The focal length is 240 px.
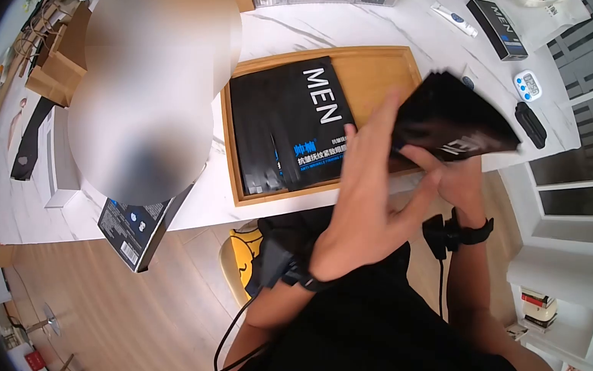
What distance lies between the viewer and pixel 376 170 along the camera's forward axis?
18.4 cm

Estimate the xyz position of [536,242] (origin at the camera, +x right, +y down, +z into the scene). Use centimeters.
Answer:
(167.3, 43.3, 96.2)

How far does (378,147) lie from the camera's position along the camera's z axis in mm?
181

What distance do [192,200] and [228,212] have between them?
0.185ft

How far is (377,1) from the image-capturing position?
295 mm

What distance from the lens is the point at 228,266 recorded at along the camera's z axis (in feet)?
1.99

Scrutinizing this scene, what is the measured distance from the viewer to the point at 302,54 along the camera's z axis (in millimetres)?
282

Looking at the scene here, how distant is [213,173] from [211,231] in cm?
92.0

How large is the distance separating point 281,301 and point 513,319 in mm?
1776

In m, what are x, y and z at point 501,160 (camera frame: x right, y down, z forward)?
(0.359, -0.043, 0.297)

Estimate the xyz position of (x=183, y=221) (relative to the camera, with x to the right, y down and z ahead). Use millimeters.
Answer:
(-159, 50, 299)

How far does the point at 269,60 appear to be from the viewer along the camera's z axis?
11.09 inches

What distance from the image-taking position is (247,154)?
28.0 centimetres

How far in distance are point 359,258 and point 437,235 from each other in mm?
139

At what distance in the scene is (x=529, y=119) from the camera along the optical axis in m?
0.27

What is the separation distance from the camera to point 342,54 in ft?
0.93
